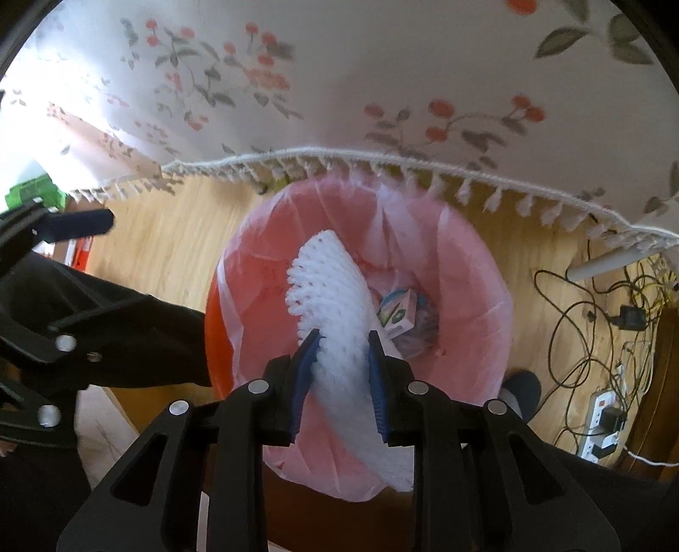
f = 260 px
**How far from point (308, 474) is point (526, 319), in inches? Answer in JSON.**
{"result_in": 17.8}

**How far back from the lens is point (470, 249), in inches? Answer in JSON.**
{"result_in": 7.7}

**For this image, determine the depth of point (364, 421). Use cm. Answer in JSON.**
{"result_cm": 11.0}

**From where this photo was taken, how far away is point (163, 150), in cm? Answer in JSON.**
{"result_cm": 23.7}

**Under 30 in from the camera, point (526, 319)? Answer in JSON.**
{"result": true}

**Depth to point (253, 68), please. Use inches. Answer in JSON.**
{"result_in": 3.9}

